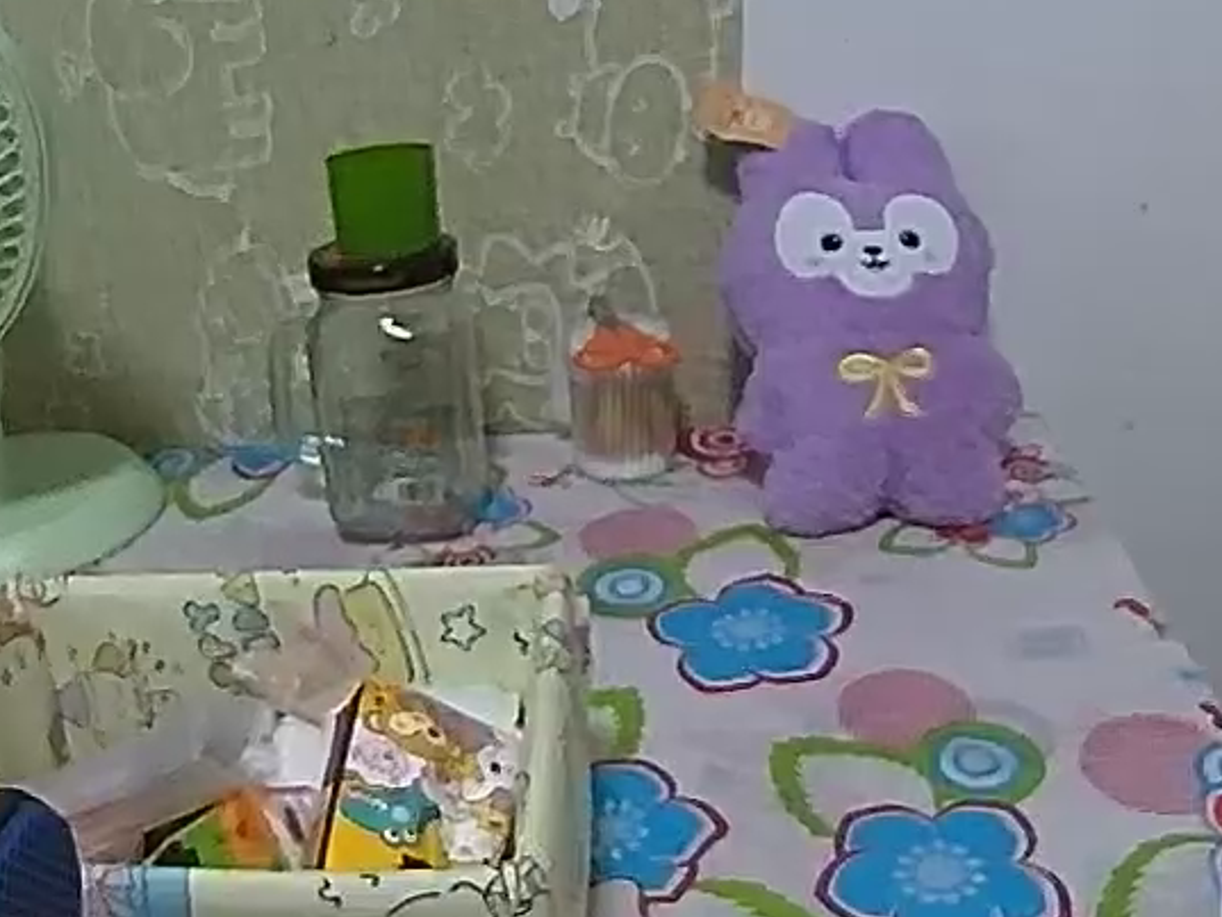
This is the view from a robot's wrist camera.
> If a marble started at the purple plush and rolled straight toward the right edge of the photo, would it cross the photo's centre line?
no
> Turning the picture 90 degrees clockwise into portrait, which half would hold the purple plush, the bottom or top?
bottom
